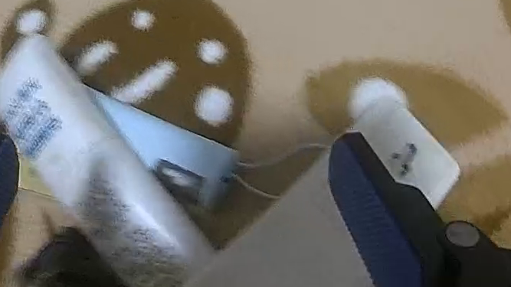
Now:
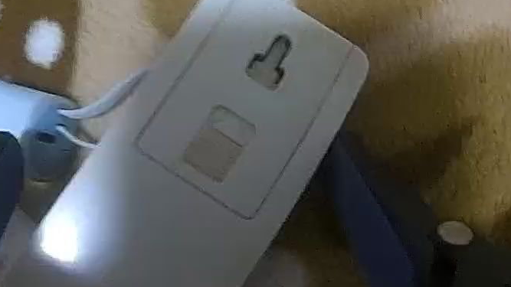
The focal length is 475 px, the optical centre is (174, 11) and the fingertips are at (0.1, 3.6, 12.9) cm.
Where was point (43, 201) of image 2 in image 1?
[220, 230]
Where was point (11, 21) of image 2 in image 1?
[183, 81]
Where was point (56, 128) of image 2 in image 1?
[232, 174]
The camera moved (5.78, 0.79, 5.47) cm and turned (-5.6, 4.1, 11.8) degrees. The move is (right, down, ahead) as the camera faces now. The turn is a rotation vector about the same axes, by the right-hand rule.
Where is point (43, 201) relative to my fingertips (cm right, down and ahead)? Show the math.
Same point in image 1: (220, 230)
Lens distortion: too large to triangulate
Estimated depth ≈ 13.6 cm
Right of the camera ≈ -4.1 cm
Down from the camera ≈ 5.9 cm
Offset = (right, down, depth) − fingertips = (-4.1, 5.9, 13.6) − (0.1, 3.6, 12.9) = (-4.2, 2.3, 0.7) cm
If I closed now, would that point be between the fingertips? no
